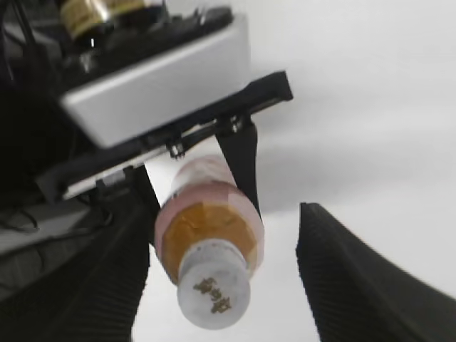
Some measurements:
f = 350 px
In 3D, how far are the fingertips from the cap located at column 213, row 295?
approx. 1.4 inches
